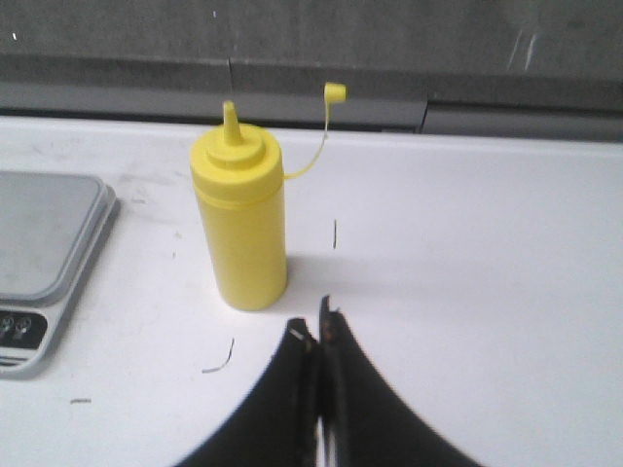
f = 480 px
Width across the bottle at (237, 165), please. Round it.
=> 0.06 meters.
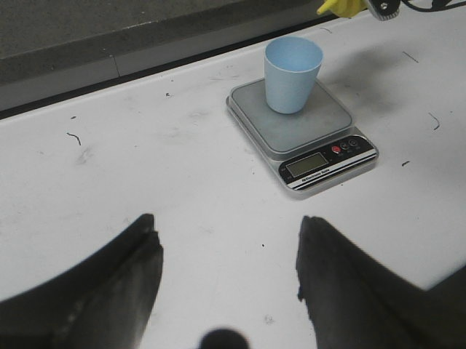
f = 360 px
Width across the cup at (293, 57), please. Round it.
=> 0.07 meters.
